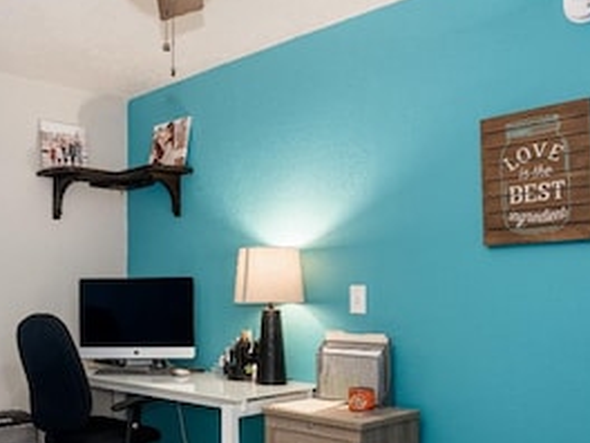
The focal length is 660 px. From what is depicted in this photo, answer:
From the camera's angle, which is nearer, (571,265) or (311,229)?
(571,265)

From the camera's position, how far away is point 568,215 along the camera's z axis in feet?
8.39

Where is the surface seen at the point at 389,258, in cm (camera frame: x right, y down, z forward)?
(39, 17, 301)

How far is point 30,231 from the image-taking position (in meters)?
3.69

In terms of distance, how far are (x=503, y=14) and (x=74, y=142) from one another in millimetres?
2392

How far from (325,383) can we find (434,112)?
122cm

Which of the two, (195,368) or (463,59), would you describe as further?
(195,368)

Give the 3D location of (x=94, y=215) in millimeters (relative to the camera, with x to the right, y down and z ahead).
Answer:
(-1263, -36, 4069)

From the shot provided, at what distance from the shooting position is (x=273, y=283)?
3.10 m

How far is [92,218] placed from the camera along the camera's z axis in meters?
4.05

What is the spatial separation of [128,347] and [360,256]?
4.49 feet

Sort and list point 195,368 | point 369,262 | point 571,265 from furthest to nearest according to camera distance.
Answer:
point 195,368 → point 369,262 → point 571,265

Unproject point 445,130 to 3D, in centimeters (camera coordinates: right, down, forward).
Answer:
(58, -34, 292)

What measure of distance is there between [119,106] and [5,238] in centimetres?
121

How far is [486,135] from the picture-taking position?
2.79m

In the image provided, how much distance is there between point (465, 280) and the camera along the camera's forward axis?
280 cm

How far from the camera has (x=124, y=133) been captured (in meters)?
4.32

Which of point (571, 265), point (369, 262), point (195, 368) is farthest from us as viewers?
point (195, 368)

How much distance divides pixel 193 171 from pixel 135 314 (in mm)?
908

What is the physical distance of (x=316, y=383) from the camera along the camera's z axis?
3.10m

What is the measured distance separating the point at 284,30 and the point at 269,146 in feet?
1.79

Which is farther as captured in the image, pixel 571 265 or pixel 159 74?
pixel 159 74

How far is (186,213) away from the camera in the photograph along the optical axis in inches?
154
